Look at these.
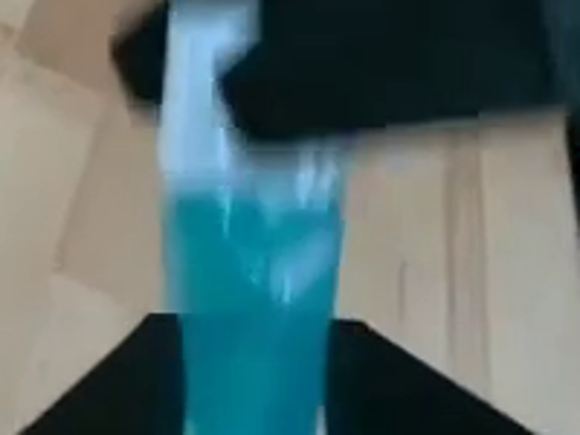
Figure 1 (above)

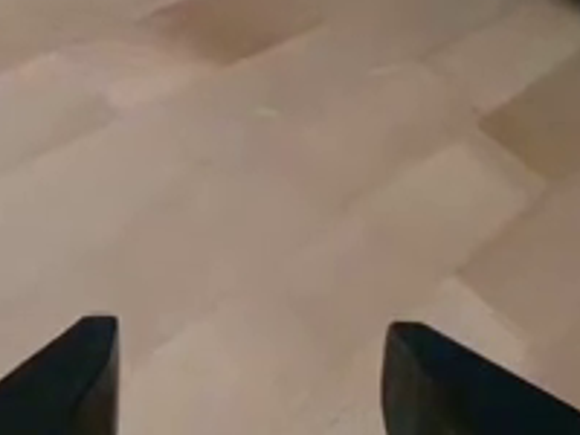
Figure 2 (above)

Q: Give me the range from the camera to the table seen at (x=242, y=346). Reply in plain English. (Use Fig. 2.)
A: The table seen at (x=242, y=346) sits about 33.6 cm away.
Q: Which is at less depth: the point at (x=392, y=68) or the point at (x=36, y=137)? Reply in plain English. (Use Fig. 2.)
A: Should be the point at (x=36, y=137).
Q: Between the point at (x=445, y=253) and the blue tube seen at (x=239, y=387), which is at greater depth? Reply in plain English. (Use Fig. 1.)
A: The more distant is the point at (x=445, y=253).
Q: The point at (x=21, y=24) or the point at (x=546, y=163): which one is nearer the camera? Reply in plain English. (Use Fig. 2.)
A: The point at (x=21, y=24) is closest.
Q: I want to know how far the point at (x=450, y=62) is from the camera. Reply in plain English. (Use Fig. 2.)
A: That's 51.8 cm.
